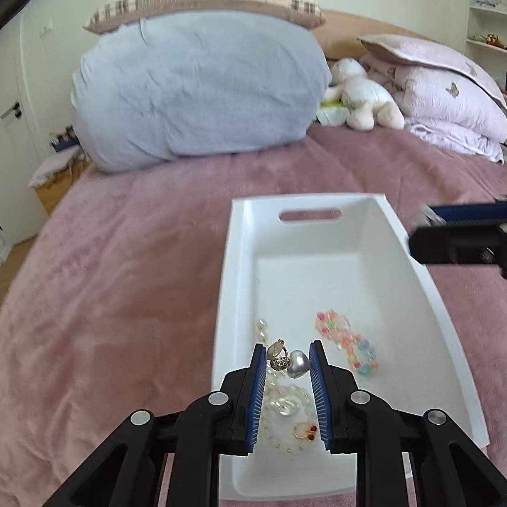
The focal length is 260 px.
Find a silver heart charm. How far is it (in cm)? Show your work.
Location: (298, 366)
Edges: (296, 378), (301, 350)
Size in pixels = sqrt((301 - 296)**2 + (378 - 350)**2) = 28 px
Physical size ~ 1.4 cm
Depth = focal length * physical size / size in pixels = 260 * 1.4 / 28 = 13.0 cm
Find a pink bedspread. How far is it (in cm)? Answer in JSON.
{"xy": [104, 331], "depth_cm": 25.0}
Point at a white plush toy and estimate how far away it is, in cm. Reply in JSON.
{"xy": [367, 100], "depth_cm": 63.6}
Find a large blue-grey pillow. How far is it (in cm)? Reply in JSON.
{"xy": [197, 83], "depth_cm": 35.1}
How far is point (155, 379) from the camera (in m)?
0.23
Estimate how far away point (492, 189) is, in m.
0.57
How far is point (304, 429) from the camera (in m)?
0.21
